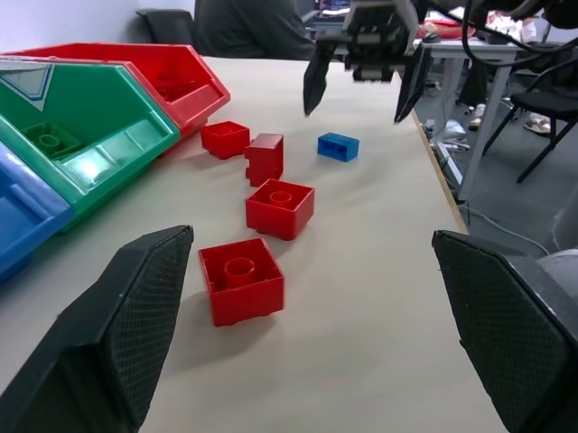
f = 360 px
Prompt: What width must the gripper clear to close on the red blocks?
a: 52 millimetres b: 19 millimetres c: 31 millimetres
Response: c

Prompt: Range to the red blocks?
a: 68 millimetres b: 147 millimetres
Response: b

